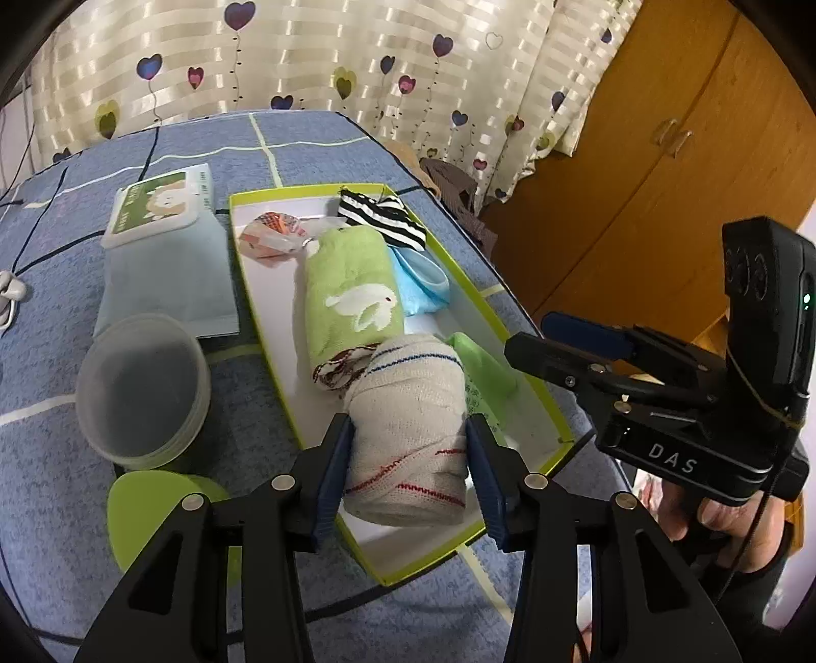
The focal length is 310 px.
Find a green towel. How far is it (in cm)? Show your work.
Location: (352, 300)
Endpoints: (305, 313), (399, 300)
Size in pixels = sqrt((399 - 305)**2 + (313 - 300)**2) = 95 px
Actual size ~ 5.6 cm
Distance from the camera = focal length * actual size / size in pixels = 310 * 5.6 / 95 = 18.3 cm
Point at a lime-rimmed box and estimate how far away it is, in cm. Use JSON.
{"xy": [392, 553], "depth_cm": 13.7}
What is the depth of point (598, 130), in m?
0.613
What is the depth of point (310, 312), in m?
0.175
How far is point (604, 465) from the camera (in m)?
0.217
